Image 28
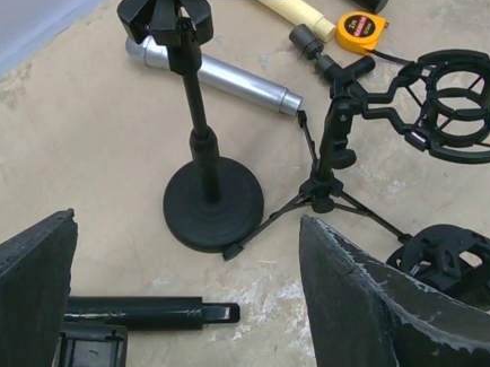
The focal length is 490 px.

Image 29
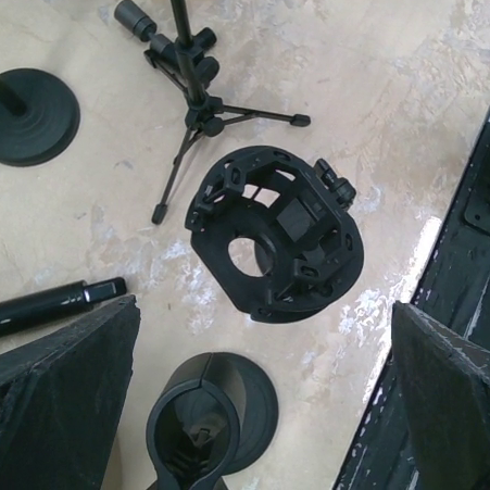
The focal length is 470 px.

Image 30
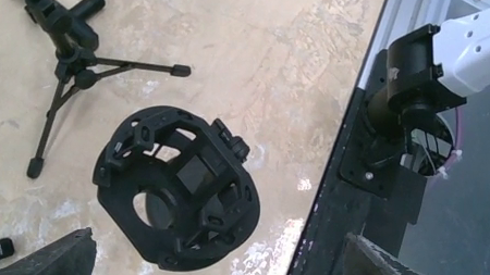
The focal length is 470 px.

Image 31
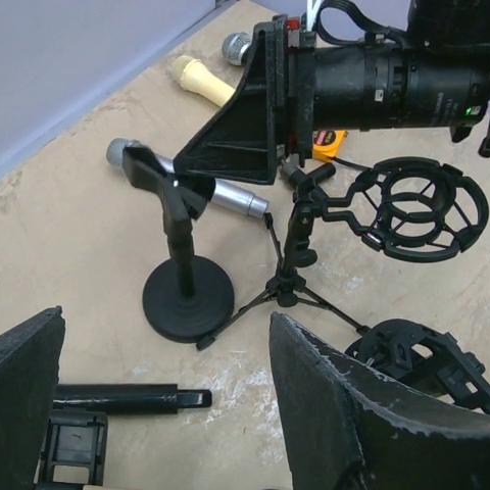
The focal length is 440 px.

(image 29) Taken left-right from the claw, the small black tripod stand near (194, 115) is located 8.4 cm to the left.
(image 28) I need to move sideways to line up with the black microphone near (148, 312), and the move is 5.3 cm to the left.
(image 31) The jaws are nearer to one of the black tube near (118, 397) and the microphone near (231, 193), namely the black tube.
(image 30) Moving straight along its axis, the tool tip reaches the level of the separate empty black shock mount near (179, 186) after 12.1 cm.
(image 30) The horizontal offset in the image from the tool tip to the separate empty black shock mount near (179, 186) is 3.6 cm to the left.
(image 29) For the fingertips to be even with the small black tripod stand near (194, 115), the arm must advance 30.0 cm.
